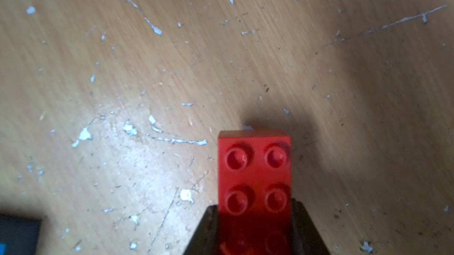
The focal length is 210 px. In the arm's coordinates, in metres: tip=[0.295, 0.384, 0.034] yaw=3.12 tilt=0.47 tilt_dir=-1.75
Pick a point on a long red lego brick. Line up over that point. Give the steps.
Long red lego brick: pixel (254, 171)
Spot straight below the gripper: (247, 216)
Gap right in the image ≈ 0.001 m
Gap up in the image ≈ 0.024 m
Image right, in the arm's axes = (cos(yaw), sin(yaw)) = (cos(3.12), sin(3.12)) = (-1.000, 0.022)
Image up, in the arm's axes = (-sin(yaw), cos(yaw)) = (-0.022, -1.000)
Move = gap right × image right + gap up × image up = 0.001 × (-1.000, 0.022) + 0.024 × (-0.022, -1.000) = (-0.002, -0.024) m
Target = tip + move = (0.295, 0.384) + (-0.002, -0.024) = (0.293, 0.360) m
Length of the move = √((-0.002)² + (-0.024)²) = 0.024 m
Lined up before the move (within 0.02 m)? 0.024 ≥ 0.02, so no
